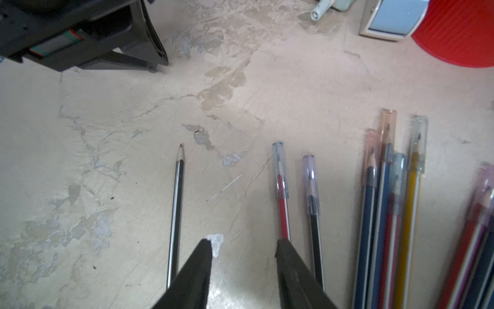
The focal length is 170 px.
Which way is the red pencil at (283, 214) from the gripper, left or right?
right
Is the bare black pencil at (176, 214) to your left, gripper-wise? Yes or no?
yes
How far in front of the end effector tip, along its axis, is the red pencil at (283, 214)? No need to be exact.
2 inches
How far is the bare black pencil at (176, 214) in front of your fingers, counting only the gripper's forward direction? No need to be exact.
2 inches
